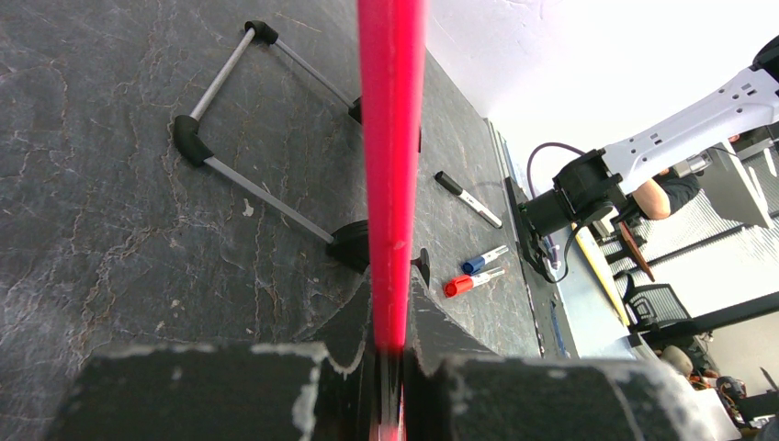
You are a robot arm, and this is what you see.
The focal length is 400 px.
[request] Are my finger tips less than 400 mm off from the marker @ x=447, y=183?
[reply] yes
